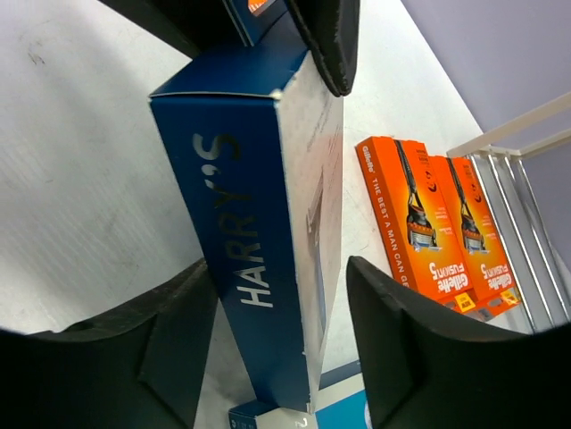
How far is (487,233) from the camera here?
1.444 ft

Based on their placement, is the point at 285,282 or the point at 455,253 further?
the point at 455,253

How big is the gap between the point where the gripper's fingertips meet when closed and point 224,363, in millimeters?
118

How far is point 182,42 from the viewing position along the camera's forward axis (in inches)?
4.69

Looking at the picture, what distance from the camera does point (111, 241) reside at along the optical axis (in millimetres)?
214

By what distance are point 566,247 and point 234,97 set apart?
2.449 feet

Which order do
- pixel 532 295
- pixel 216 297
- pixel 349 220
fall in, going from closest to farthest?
pixel 216 297
pixel 349 220
pixel 532 295

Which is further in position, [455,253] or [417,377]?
[455,253]

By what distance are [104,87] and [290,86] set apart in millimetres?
212

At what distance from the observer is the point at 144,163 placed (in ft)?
0.79

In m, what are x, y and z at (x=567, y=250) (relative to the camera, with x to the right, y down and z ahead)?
(0.504, 0.066, 0.616)

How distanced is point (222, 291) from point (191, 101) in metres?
0.08

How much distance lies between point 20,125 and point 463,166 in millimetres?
468

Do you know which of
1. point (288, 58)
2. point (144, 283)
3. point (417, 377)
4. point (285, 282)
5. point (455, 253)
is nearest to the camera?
point (417, 377)

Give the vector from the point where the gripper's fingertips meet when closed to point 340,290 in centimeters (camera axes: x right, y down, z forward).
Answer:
(5.2, 4.8, 15.6)

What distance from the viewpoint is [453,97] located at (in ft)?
1.89

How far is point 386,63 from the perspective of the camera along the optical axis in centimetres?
48.2

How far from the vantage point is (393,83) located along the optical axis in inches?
18.75

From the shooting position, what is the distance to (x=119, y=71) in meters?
0.25

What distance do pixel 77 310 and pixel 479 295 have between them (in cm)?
38.4

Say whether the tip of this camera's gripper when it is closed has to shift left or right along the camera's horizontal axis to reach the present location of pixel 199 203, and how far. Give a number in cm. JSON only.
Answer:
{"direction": "left", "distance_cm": 2.2}

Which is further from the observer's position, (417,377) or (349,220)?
(349,220)

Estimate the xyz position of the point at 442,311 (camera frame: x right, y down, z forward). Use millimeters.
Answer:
(38, 23, 84)

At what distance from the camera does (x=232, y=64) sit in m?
0.09

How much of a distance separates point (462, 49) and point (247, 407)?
0.60 metres

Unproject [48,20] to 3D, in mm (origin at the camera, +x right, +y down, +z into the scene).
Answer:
(-159, -131, 236)

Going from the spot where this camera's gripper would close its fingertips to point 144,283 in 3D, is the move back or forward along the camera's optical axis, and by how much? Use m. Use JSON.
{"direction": "forward", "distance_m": 0.067}
